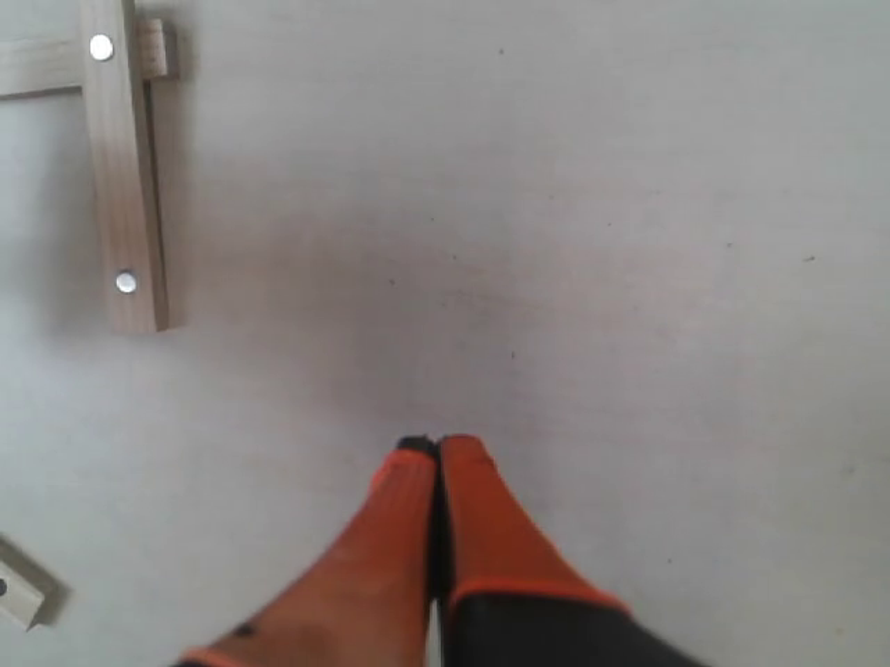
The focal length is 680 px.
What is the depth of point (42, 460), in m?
0.254
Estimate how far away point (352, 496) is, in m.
0.232
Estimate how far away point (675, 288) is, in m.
0.207
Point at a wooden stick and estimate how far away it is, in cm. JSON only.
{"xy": [113, 79], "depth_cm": 22.6}
